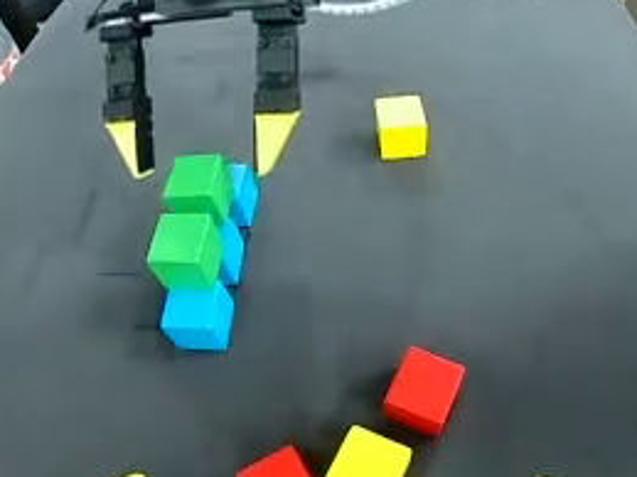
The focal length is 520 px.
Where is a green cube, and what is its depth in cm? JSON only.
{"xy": [183, 254], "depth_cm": 24.9}
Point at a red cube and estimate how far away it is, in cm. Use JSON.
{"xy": [424, 389], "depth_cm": 23.6}
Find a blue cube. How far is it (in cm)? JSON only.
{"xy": [200, 315], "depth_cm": 26.5}
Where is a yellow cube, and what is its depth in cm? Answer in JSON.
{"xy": [370, 463], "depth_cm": 22.2}
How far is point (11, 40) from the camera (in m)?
1.614
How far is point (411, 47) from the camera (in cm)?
40.1
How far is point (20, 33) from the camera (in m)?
1.663
